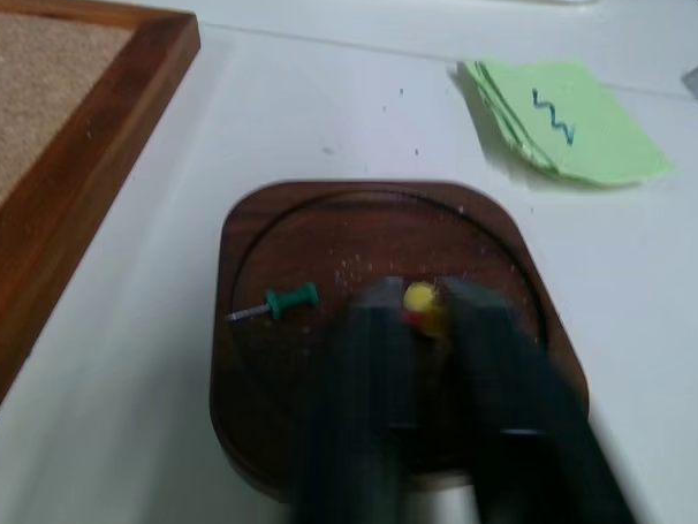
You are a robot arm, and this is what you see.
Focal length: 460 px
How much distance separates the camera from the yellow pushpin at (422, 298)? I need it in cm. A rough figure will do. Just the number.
10
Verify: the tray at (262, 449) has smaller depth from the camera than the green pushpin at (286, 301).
yes
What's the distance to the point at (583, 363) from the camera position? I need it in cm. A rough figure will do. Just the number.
13
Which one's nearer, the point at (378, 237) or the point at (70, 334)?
point at (70, 334)
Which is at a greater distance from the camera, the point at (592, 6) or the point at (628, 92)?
point at (592, 6)
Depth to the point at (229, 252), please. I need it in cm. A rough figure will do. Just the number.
12
